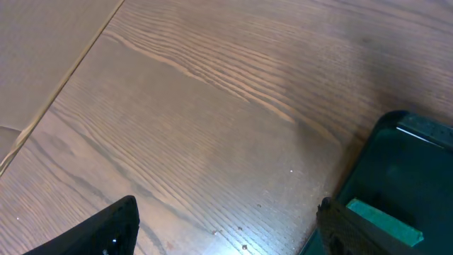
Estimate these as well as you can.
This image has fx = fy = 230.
lateral and vertical TCP move to the green sponge at (386, 219) ... right by 157 mm / down by 108 mm
TCP lateral offset to the small rectangular black tray at (396, 163) ... right by 191 mm
TCP approach offset of the small rectangular black tray at (396, 163) ... 145 mm
TCP approach offset of the green sponge at (386, 219) ... 91 mm
